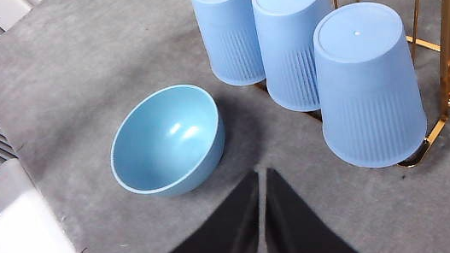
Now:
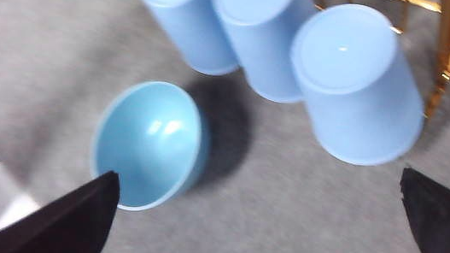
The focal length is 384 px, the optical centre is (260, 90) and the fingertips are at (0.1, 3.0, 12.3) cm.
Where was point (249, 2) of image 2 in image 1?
[281, 0]
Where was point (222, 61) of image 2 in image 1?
[247, 70]
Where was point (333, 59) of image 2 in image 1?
[347, 39]
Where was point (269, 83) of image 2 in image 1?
[288, 85]
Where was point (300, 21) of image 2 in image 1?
[322, 16]
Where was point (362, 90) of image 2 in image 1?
[370, 62]
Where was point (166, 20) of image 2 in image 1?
[206, 19]
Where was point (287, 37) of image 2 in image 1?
[309, 32]
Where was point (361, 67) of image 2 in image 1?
[371, 44]
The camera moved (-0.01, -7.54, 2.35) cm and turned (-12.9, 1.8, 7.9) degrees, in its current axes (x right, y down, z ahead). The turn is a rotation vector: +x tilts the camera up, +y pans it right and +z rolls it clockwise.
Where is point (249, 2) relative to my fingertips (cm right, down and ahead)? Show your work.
In image 1: (281, 0)
Lens distortion: small
Corrected for the turn = (281, 0) rotated by (12.9, -1.8, -7.9) degrees = (250, -99)
Parallax in y = -99 - 2 = -101 px
Pixels from centre = -99 - 90 = -189 px
Depth = (focal length * move down - pixels from centre * move ahead) / parallax = (384 * (-7.54) - (-189) * 2.35) / (-101) = (-2895.36 - (-444.15)) / (-101) = -2451.21 / (-101) = 24.3 cm
Right of the camera = (x - centre x) * depth / focal length = (249 - 260) * 24.3 / 384 = -0.7 cm
Down from the camera = (y - centre y) * depth / focal length = (2 - 90) * 24.3 / 384 = -5.6 cm
Offset = (right, down, depth) - fingertips = (-0.7, -5.6, 24.3) - (0.1, 3.0, 12.3) = (-0.8, -8.6, 12.0) cm
If I closed now, would that point be between the fingertips? no
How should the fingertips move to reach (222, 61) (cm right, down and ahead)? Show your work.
In image 1: (247, 70)
Lens distortion: small
Corrected for the turn = (247, 70) rotated by (12.9, -1.8, -7.9) degrees = (225, -16)
Parallax in y = -16 - 61 = -77 px
Pixels from centre = -16 - 90 = -106 px
Depth = (focal length * move down - pixels from centre * move ahead) / parallax = (384 * (-7.54) - (-106) * 2.35) / (-77) = (-2895.36 - (-249.1)) / (-77) = -2646.26 / (-77) = 34.4 cm
Right of the camera = (x - centre x) * depth / focal length = (222 - 260) * 34.4 / 384 = -3.4 cm
Down from the camera = (y - centre y) * depth / focal length = (61 - 90) * 34.4 / 384 = -2.6 cm
Offset = (right, down, depth) - fingertips = (-3.4, -2.6, 34.4) - (0.1, 3.0, 12.3) = (-3.5, -5.6, 22.1) cm
If I closed now, would that point be between the fingertips? no
